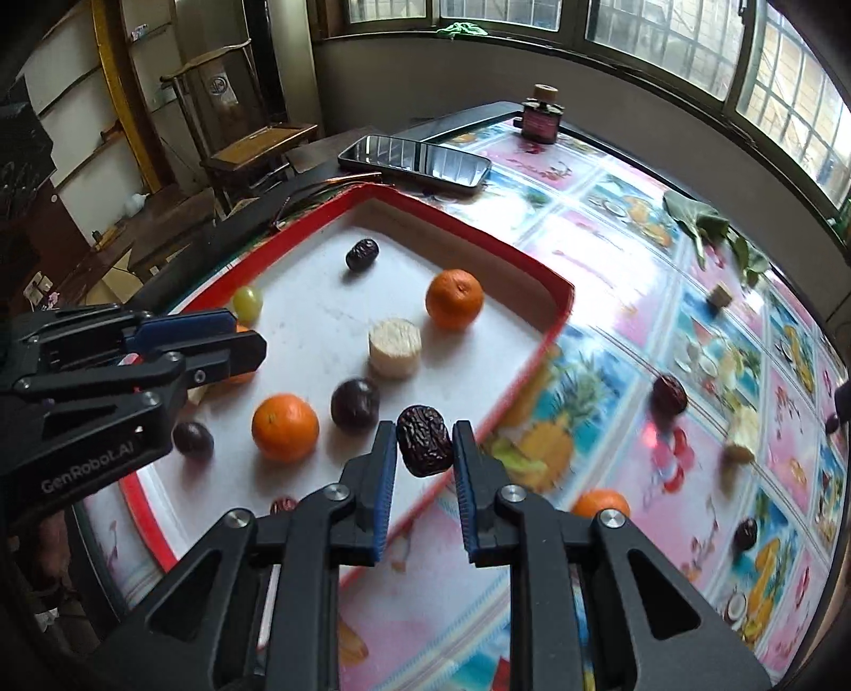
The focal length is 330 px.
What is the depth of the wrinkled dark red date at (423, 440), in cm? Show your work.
Actual span ≈ 2.7 cm
Edge pixels: (413, 405), (434, 474)
Span in the image = √((434 - 413)² + (474 - 405)²) = 72 px
Depth = focal length × actual span / span in the image = 330 × 2.7 / 72 = 12.4 cm
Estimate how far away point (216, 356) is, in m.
0.11
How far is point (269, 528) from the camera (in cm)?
6.6
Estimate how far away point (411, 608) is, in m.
0.13
